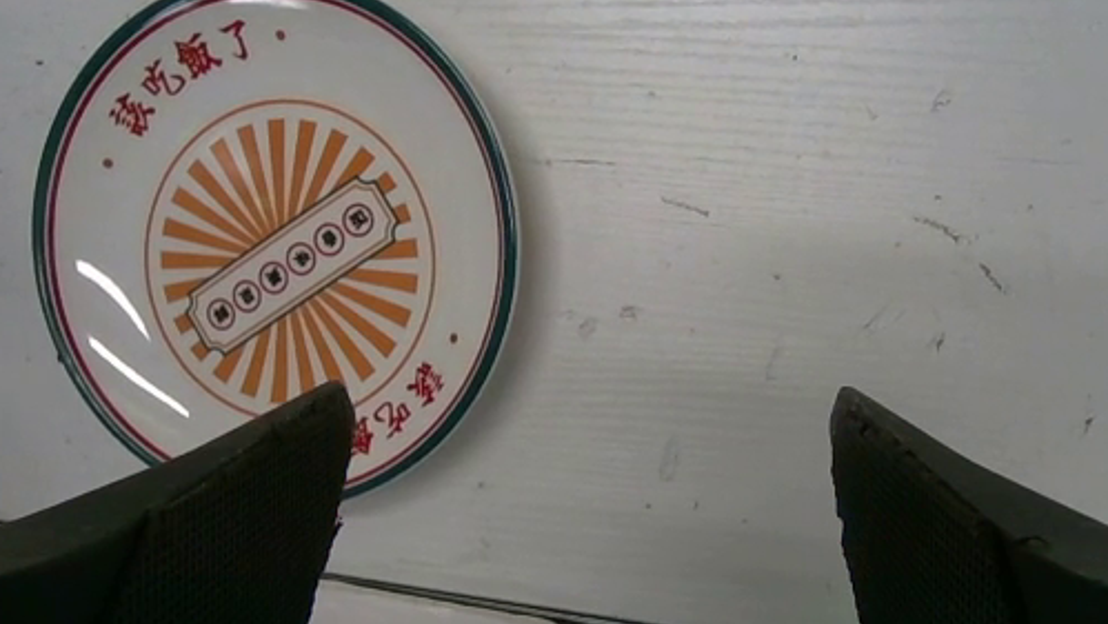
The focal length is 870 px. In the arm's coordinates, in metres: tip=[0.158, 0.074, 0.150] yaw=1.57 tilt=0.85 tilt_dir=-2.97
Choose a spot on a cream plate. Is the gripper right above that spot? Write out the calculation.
Cream plate: at (276, 207)
Where the gripper would land: (689, 334)
Gap right in the image ≈ -0.144 m
Gap up in the image ≈ 0.042 m
Image right, in the arm's axes = (cos(yaw), sin(yaw)) = (cos(1.57), sin(1.57)) = (0.001, 1.000)
Image up, in the arm's axes = (-sin(yaw), cos(yaw)) = (-1.000, 0.001)
Move = gap right · image right + gap up · image up = -0.144 · (0.001, 1.000) + 0.042 · (-1.000, 0.001) = (-0.042, -0.144) m
New position = tip + move = (0.158, 0.074) + (-0.042, -0.144) = (0.116, -0.070) m
Distance to move = √((-0.042)² + (-0.144)²) = 0.150 m
Lined up (within 0.02 m)? 0.150 ≥ 0.02, so no
